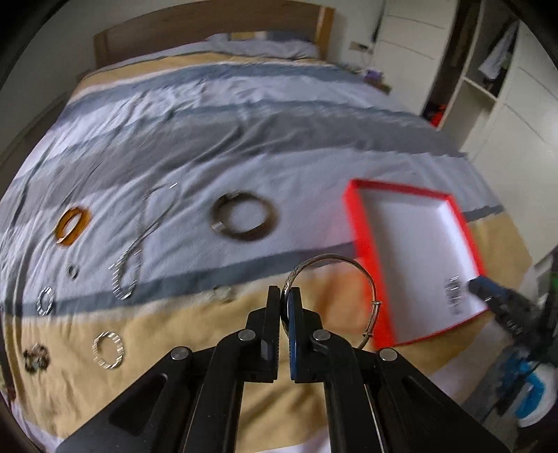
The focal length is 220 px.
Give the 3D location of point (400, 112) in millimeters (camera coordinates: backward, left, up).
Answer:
(-582, -411, 438)

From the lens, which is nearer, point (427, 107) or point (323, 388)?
point (323, 388)

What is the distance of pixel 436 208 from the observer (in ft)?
1.024

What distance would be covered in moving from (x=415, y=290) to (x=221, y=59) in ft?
4.388

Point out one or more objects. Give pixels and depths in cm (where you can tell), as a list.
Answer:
- silver chain [131,265]
- dark brooch [35,357]
- amber bangle [72,225]
- twisted silver ring [108,350]
- red box [363,223]: 22.9 cm
- dark brown bangle [244,221]

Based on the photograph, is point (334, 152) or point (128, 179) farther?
point (334, 152)

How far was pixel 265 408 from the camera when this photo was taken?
0.140m

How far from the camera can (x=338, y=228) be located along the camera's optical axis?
0.876ft

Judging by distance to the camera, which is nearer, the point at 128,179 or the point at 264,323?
the point at 264,323

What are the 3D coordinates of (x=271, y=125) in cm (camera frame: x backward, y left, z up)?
(-39.7, 2.4, 22.8)

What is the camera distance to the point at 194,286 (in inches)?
7.92

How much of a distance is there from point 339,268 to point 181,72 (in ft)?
3.563

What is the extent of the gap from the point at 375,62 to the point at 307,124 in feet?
6.016

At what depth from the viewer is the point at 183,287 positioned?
199 mm

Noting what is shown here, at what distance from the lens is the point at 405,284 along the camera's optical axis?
23.4cm

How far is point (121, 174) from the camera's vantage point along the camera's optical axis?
28.0 cm

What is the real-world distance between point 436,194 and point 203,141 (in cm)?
41.7

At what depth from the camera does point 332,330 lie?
192 mm
